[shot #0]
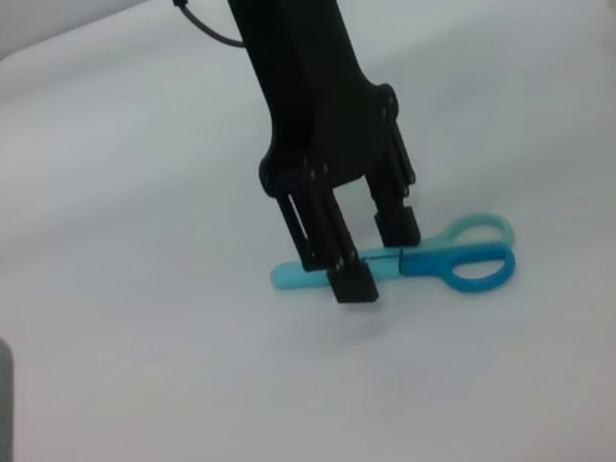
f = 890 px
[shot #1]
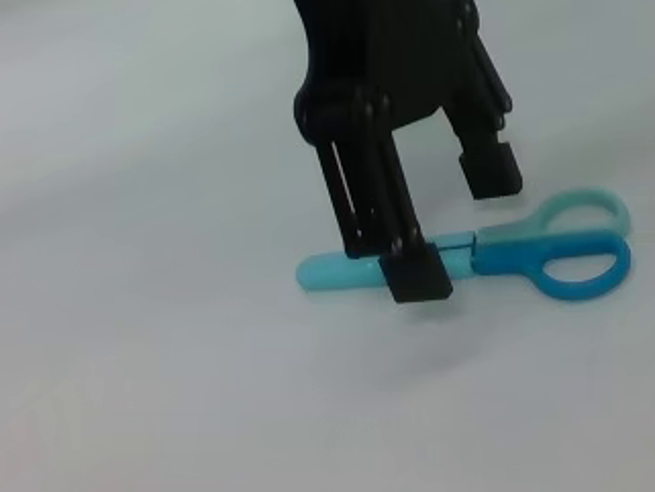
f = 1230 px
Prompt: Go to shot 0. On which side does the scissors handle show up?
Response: Right.

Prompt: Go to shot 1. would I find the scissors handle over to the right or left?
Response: Right.

